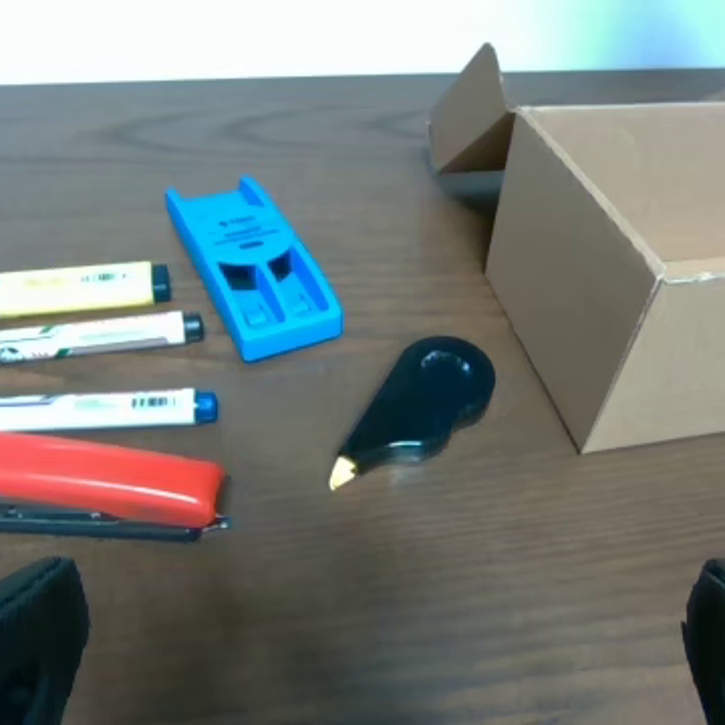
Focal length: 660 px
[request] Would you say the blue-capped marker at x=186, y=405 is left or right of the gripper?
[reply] Left!
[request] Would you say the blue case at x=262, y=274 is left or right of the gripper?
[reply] Left!
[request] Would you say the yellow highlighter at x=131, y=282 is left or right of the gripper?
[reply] Left!
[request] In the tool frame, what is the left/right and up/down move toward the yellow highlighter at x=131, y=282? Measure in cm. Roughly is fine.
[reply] Go 13 centimetres left and 4 centimetres down.
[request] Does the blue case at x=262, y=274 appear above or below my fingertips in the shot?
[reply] In the shot, the blue case at x=262, y=274 is above the fingertips.
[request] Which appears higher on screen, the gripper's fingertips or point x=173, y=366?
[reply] In the image, point x=173, y=366 appears higher than the gripper's fingertips.
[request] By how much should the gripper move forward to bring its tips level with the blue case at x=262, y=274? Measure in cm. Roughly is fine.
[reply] Around 25 centimetres forward.
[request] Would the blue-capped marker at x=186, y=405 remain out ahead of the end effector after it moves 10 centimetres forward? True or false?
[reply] true
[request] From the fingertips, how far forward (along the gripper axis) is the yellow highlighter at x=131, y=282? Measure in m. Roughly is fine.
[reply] Approximately 0.25 metres.
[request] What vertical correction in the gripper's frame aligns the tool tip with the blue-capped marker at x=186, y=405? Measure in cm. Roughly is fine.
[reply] Move 7 centimetres down.
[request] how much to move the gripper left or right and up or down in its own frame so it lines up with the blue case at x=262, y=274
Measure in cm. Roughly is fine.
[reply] Shift 6 centimetres left and 3 centimetres down.
